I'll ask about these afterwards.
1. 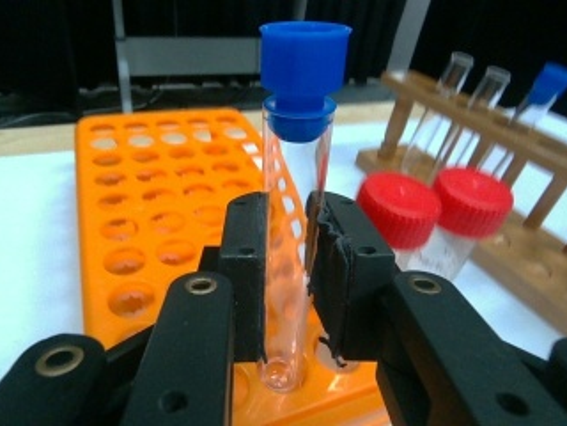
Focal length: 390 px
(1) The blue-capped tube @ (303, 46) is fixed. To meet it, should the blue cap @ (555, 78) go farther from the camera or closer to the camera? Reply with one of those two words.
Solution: closer
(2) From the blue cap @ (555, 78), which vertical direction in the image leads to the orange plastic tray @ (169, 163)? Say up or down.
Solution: down
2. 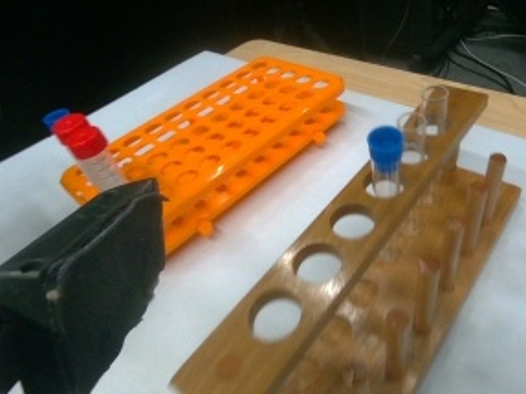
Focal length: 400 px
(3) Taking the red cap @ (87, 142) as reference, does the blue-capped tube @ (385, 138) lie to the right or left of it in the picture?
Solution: right
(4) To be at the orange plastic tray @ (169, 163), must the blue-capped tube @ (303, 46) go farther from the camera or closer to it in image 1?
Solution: farther
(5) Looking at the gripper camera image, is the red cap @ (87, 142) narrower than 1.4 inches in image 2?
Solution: Yes
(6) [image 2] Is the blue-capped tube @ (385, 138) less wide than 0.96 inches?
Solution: Yes
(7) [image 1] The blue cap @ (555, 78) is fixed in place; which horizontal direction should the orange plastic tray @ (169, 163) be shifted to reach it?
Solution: right
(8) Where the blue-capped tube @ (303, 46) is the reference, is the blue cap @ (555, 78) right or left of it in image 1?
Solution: right
